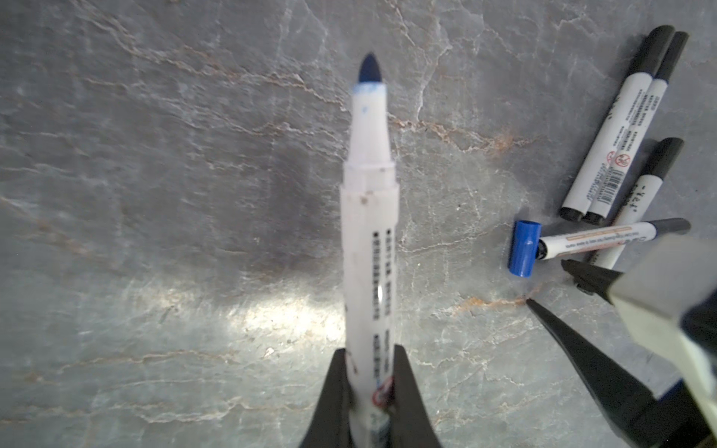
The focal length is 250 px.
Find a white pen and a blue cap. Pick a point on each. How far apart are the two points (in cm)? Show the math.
White pen: pixel (369, 189), depth ≈ 5.4 cm
Blue cap: pixel (526, 234), depth ≈ 16.7 cm
Offset in the image plane ≈ 10.7 cm
Depth offset = 16.7 - 5.4 = 11.3 cm
Straight-line distance = sqrt(offset in the image plane^2 + depth offset^2) = sqrt(10.7^2 + 11.3^2) = 15.6 cm
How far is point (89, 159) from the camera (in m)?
0.091
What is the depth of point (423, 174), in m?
0.140
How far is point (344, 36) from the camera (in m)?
0.112
